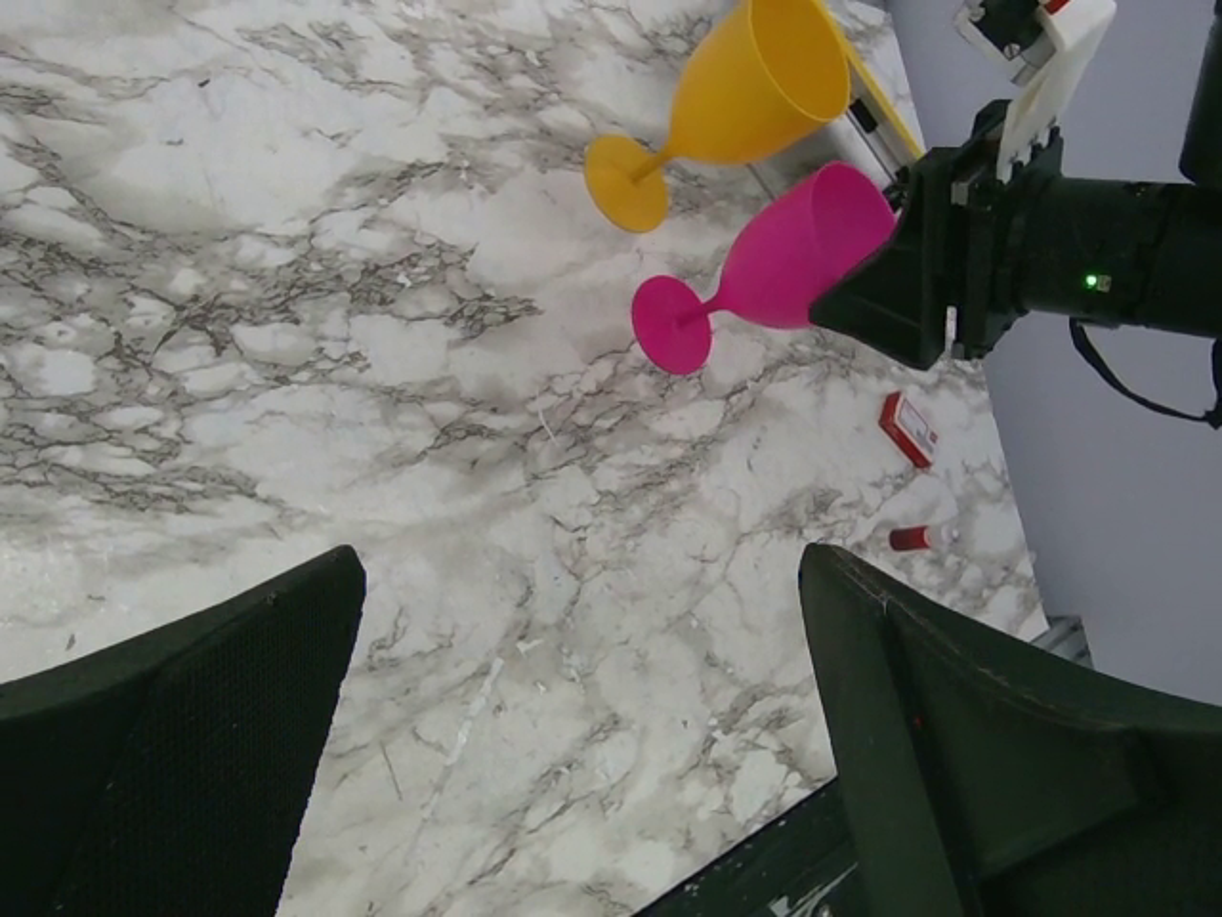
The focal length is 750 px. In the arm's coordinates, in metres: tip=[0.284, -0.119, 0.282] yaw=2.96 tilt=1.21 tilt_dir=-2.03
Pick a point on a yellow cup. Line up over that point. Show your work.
Yellow cup: pixel (766, 77)
Where the gripper would land: (279, 620)
Offset right in the image ≈ 0.178 m
Offset up in the image ≈ 0.278 m
Image right, in the arm's axes = (cos(yaw), sin(yaw)) = (cos(2.96), sin(2.96)) = (-0.984, 0.181)
Image up, in the arm's axes = (-sin(yaw), cos(yaw)) = (-0.181, -0.984)
Move = offset right × image right + offset up × image up = 0.178 × (-0.984, 0.181) + 0.278 × (-0.181, -0.984) = (-0.225, -0.241) m
Target = tip + move = (0.284, -0.119) + (-0.225, -0.241) = (0.059, -0.360) m
Length of the move = √((-0.225)² + (-0.241)²) = 0.330 m
Lined up before moving (within 0.02 m)? 0.330 ≥ 0.02, so no
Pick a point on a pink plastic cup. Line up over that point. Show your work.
Pink plastic cup: pixel (842, 214)
Where the gripper would land: (279, 620)
Offset right in the image ≈ 0.263 m
Offset up in the image ≈ 0.237 m
Image right, in the arm's axes = (cos(yaw), sin(yaw)) = (cos(2.96), sin(2.96)) = (-0.984, 0.181)
Image up, in the arm's axes = (-sin(yaw), cos(yaw)) = (-0.181, -0.984)
Move = offset right × image right + offset up × image up = 0.263 × (-0.984, 0.181) + 0.237 × (-0.181, -0.984) = (-0.302, -0.186) m
Target = tip + move = (0.284, -0.119) + (-0.302, -0.186) = (-0.018, -0.305) m
Length of the move = √((-0.302)² + (-0.186)²) = 0.355 m
Lined up before moving (within 0.02 m)? 0.355 ≥ 0.02, so no
